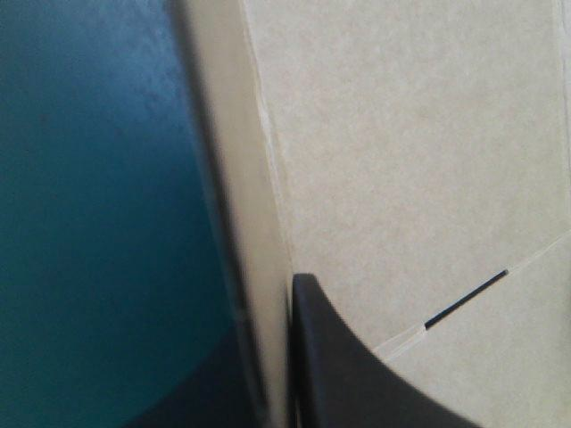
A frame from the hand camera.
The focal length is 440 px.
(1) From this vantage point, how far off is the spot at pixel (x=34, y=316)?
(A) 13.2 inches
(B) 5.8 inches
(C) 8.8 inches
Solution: (C) 8.8 inches
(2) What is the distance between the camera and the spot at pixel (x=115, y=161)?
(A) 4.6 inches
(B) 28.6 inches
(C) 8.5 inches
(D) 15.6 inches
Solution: (C) 8.5 inches
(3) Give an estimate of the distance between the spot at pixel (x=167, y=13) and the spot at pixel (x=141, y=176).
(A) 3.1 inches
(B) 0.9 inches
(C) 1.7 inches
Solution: (A) 3.1 inches
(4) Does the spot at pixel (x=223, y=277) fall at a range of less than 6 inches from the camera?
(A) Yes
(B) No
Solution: (B) No
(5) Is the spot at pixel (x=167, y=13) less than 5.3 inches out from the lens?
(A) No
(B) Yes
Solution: (A) No
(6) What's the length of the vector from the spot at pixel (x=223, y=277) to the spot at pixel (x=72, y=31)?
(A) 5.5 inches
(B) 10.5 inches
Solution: (A) 5.5 inches
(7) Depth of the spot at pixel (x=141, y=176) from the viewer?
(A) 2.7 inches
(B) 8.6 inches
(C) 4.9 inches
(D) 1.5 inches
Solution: (B) 8.6 inches
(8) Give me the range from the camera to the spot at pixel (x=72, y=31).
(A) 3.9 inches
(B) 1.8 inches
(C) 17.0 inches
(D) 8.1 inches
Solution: (D) 8.1 inches
